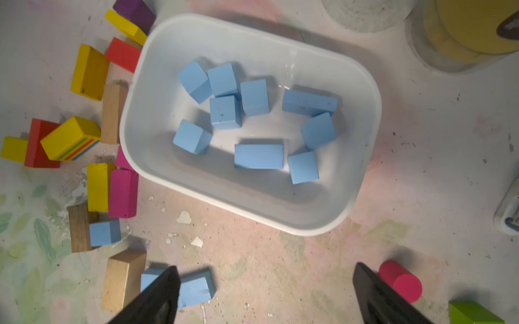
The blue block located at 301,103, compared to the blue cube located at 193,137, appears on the right side in the image.
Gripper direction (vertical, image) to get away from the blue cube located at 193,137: down.
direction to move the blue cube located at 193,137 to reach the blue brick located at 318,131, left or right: right
